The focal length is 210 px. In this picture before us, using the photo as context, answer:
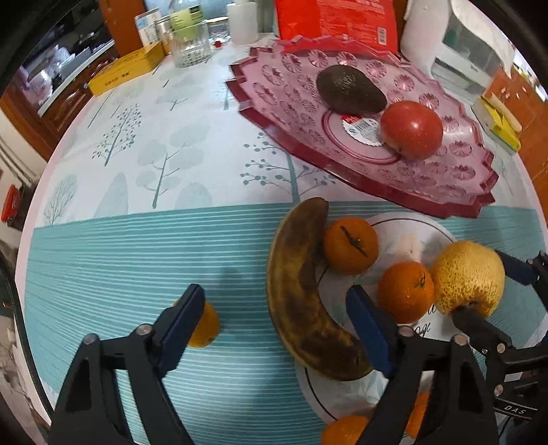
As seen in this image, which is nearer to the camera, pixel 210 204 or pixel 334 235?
pixel 334 235

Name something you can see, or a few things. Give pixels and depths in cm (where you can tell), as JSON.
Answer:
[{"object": "yellow box", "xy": [126, 68]}, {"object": "glass", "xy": [190, 45]}, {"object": "brown-spotted banana", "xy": [301, 291], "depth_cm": 11.7}, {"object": "white plate", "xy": [411, 226], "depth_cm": 16.1}]

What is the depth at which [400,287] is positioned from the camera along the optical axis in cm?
11.3

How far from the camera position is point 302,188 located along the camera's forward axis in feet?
0.570

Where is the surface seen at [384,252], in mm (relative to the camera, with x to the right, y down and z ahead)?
(91, 16, 153)

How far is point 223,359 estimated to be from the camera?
0.127 meters

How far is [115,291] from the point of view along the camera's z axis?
0.142 m

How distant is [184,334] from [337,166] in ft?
0.354

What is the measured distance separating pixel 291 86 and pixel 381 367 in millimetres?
250

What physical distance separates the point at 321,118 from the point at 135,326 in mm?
271

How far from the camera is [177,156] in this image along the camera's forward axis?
0.623 ft

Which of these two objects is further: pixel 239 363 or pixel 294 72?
pixel 294 72

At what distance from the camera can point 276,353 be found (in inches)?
5.08

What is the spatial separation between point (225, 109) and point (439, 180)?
24.2cm

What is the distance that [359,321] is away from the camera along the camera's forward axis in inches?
3.51

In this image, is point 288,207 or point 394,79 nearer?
point 288,207

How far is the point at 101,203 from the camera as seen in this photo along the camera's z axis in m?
0.174

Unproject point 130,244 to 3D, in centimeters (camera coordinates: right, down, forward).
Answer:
(-12.7, 1.1, 15.7)
